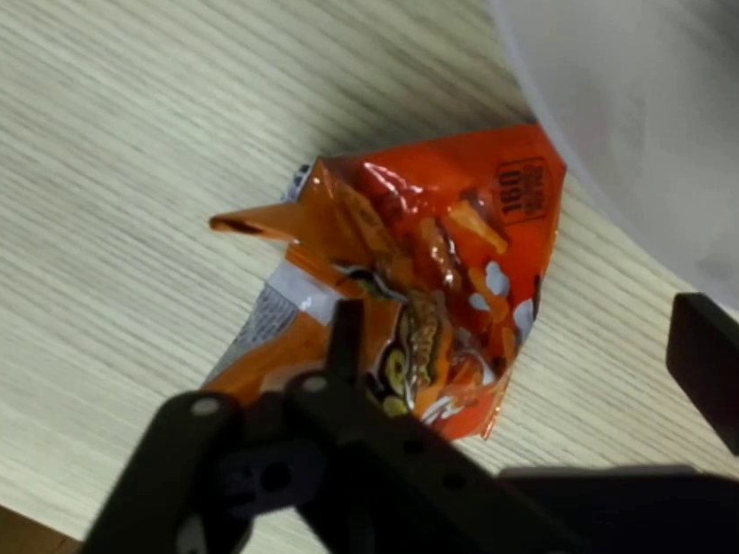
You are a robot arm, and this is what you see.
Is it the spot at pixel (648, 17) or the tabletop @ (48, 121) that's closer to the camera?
the spot at pixel (648, 17)
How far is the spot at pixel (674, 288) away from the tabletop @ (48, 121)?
roughly 20.5 centimetres
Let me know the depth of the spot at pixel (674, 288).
roughly 21.0 centimetres
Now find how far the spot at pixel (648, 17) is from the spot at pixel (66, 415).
roughly 24.0 centimetres
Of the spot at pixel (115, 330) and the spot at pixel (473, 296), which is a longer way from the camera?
the spot at pixel (115, 330)
